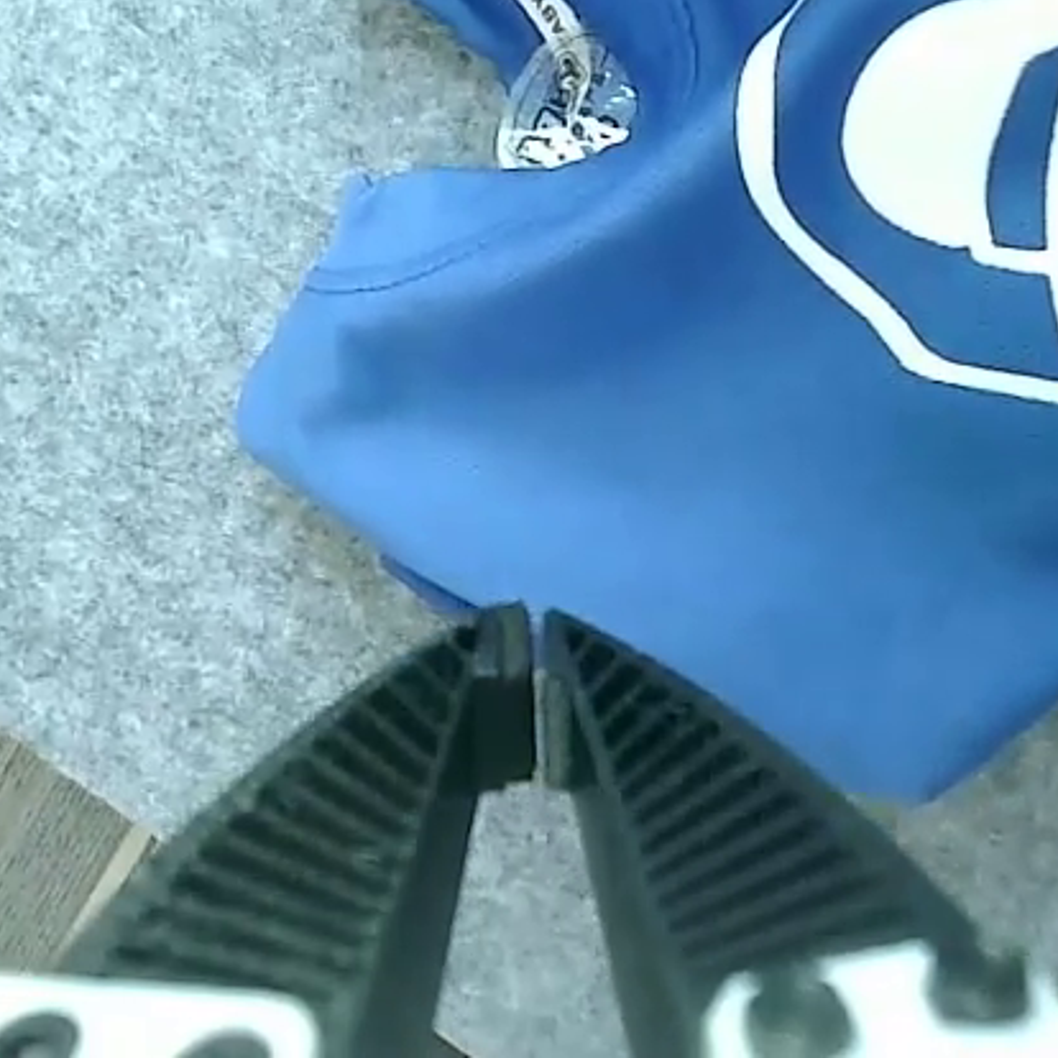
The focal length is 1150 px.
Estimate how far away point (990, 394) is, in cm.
18.3
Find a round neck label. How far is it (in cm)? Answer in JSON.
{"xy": [568, 111], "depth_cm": 21.5}
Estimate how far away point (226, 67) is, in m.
0.247
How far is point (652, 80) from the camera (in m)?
0.203
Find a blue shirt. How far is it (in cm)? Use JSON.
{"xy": [977, 292], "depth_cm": 17.8}
